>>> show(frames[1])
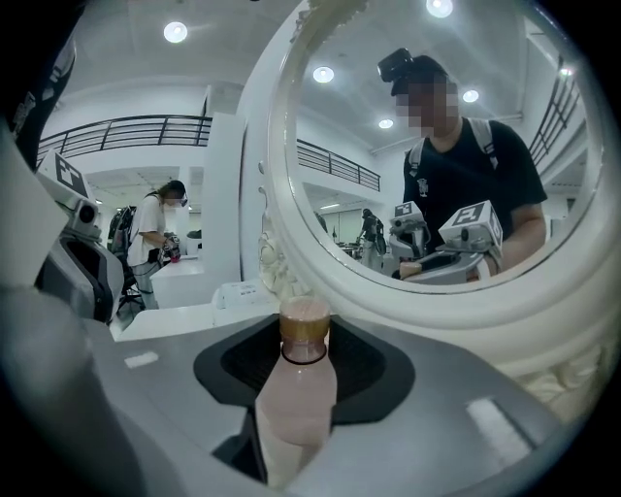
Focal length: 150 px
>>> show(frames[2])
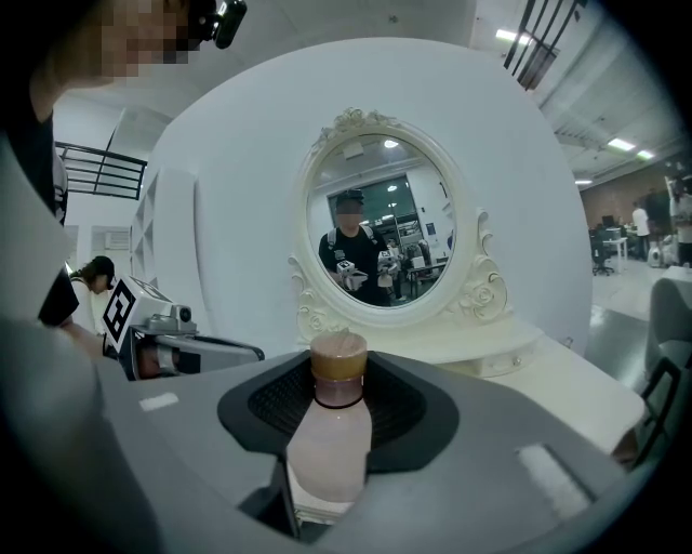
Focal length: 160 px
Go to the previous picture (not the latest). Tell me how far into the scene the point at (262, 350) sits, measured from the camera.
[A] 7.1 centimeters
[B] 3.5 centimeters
A
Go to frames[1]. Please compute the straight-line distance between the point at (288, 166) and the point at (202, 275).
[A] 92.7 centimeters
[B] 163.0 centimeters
A
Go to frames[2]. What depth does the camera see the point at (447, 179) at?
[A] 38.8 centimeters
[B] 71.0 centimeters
A
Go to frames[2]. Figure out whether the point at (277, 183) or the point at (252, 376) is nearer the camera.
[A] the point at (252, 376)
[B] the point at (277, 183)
A
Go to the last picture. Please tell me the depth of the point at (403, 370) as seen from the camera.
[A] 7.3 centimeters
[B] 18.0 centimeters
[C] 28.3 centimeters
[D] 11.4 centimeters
A
